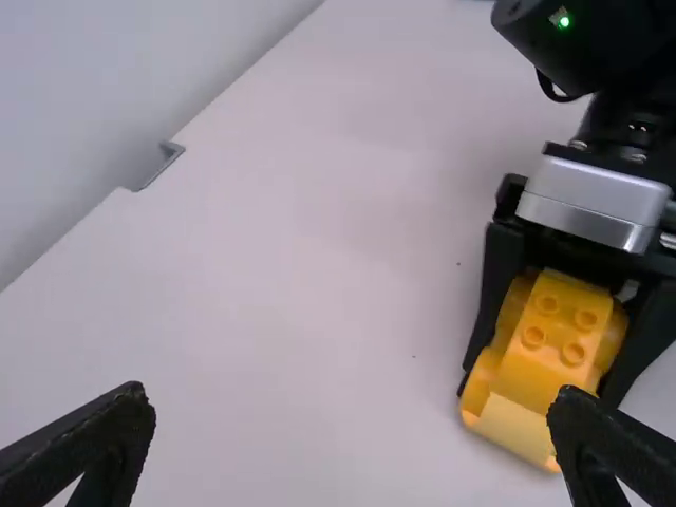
**Question:** How much approach distance remains between the fingertips and the yellow car at (x=549, y=343), in cm? Tell me briefly.
**Answer:** 8.0 centimeters or so.

**Question:** By how much, and which way, is the yellow car at (x=549, y=343) off to the side of the gripper, in cm? Tell me briefly.
**Answer:** From here, 9.2 centimeters to the right.

